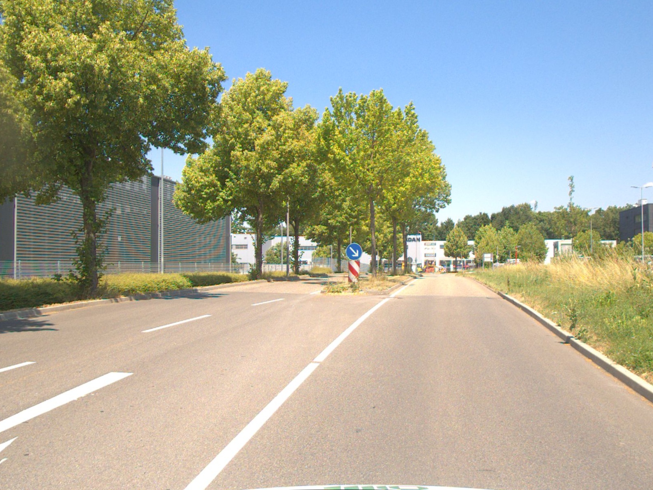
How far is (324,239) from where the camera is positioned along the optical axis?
6088cm

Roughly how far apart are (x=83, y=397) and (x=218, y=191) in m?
27.2

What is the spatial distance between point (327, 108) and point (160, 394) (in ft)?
79.0

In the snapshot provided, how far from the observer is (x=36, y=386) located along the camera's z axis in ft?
22.1

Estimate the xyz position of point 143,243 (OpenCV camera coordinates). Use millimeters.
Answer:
(-12967, -92, 46875)

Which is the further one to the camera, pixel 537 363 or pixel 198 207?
pixel 198 207

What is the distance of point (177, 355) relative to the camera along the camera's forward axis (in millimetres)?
8831

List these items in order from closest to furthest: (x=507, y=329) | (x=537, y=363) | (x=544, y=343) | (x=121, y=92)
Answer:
(x=537, y=363), (x=544, y=343), (x=507, y=329), (x=121, y=92)

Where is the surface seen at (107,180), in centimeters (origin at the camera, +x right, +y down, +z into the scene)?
(-606, -170, 1836)

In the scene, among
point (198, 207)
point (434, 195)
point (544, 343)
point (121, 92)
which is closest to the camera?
point (544, 343)

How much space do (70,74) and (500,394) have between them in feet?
39.3

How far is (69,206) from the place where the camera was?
37.8 metres

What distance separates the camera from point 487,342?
10951mm

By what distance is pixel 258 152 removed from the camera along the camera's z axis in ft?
101

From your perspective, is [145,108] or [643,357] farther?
[145,108]

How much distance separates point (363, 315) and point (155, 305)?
553 cm

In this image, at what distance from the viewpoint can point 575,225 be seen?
101ft

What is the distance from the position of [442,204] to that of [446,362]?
164 feet

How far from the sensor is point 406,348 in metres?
10.1

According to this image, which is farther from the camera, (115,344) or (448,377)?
(115,344)

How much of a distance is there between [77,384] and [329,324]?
6.39 m

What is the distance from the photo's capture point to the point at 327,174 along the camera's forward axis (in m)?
33.2

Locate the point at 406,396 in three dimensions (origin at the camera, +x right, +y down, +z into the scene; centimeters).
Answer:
(83, 149, 680)
